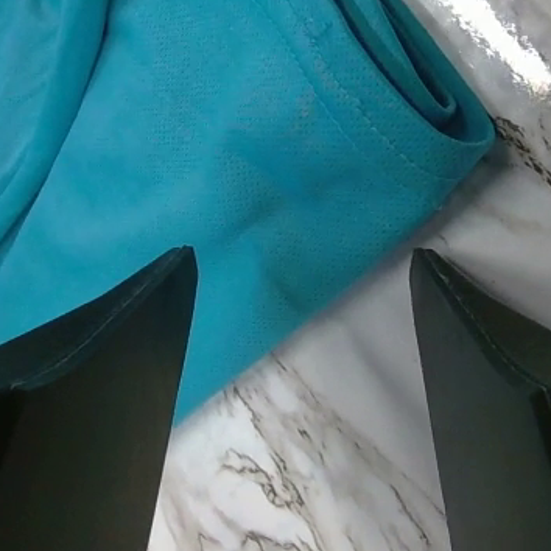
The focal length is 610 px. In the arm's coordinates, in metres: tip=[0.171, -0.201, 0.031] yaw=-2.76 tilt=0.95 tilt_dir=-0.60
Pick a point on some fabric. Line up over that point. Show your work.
Fabric: at (173, 63)
Where the gripper would land: (331, 255)
Error right in the image ≈ -0.054 m
Error up in the image ≈ 0.051 m
Image right, in the arm's axes = (cos(yaw), sin(yaw)) = (cos(-2.76), sin(-2.76)) = (-0.928, -0.372)
Image up, in the arm's axes = (-sin(yaw), cos(yaw)) = (0.372, -0.928)
Move = error right × image right + error up × image up = -0.054 × (-0.928, -0.372) + 0.051 × (0.372, -0.928) = (0.069, -0.027) m
New position = tip + move = (0.171, -0.201) + (0.069, -0.027) = (0.240, -0.228) m
Length of the move = √(0.069² + (-0.027)²) = 0.074 m
Lined up before the move (within 0.02 m)? 0.074 ≥ 0.02, so no
